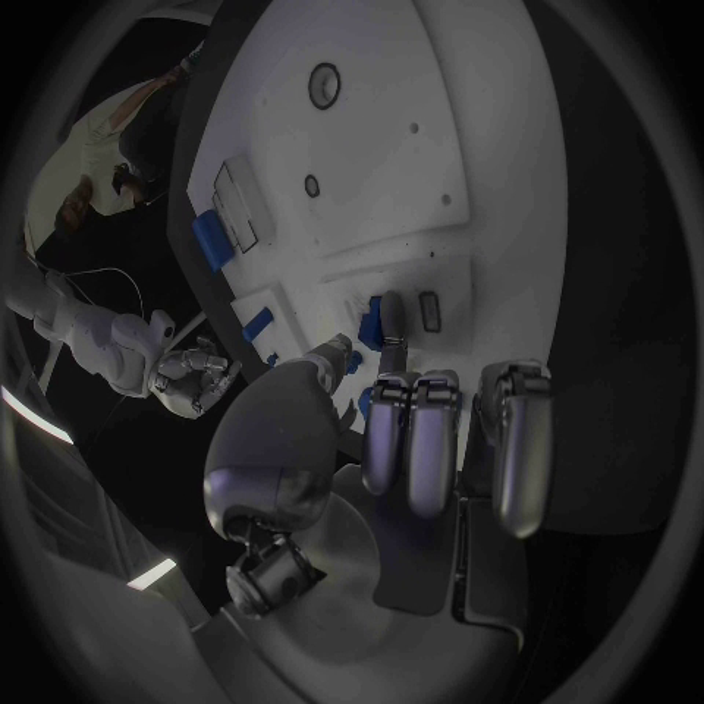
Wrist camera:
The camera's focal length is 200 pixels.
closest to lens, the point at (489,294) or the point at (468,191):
point at (468,191)
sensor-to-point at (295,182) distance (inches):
5
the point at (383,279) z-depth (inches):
5
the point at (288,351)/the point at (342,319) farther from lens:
point at (288,351)
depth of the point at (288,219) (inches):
6
